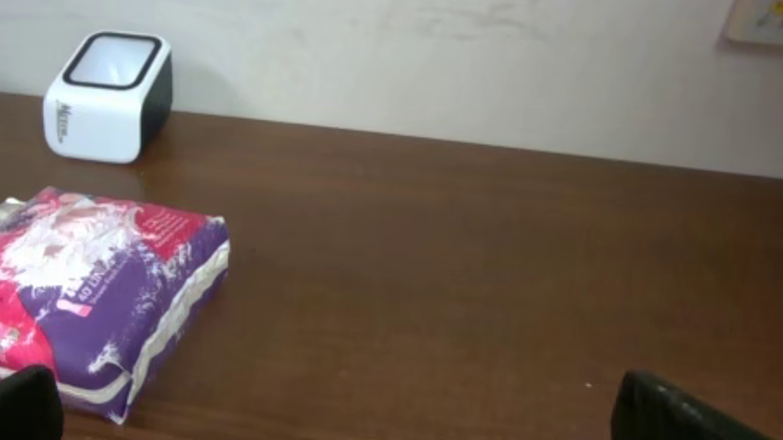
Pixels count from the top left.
[request] Looking down the gripper's axis, how far ahead of the tips is the purple-red pack in centimetres?
[reply] The purple-red pack is 15.7 centimetres ahead.
[request] What is the lateral distance, with direction, from the gripper tips to the purple-red pack in centimetres?
[reply] Around 13.0 centimetres left.
